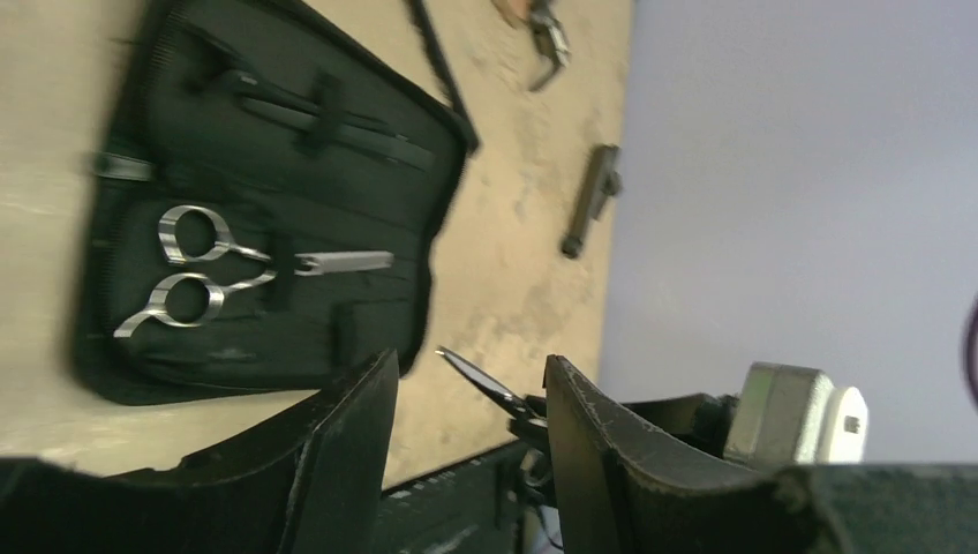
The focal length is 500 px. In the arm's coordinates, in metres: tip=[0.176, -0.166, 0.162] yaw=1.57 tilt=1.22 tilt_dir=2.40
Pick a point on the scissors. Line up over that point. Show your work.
Scissors: pixel (321, 262)
Where the gripper would land: (182, 322)
Gap right in the image ≈ 0.076 m
Gap up in the image ≈ 0.024 m
Image right, in the arm's axes = (cos(yaw), sin(yaw)) = (cos(1.57), sin(1.57)) = (0.001, 1.000)
Image up, in the arm's axes = (-sin(yaw), cos(yaw)) = (-1.000, 0.001)
Move = gap right × image right + gap up × image up = 0.076 × (0.001, 1.000) + 0.024 × (-1.000, 0.001) = (-0.024, 0.076) m
Goal = tip + move = (0.176, -0.166) + (-0.024, 0.076) = (0.152, -0.090) m
Length of the move = √((-0.024)² + 0.076²) = 0.080 m
Lined up before moving (within 0.02 m)? 0.080 ≥ 0.02, so no
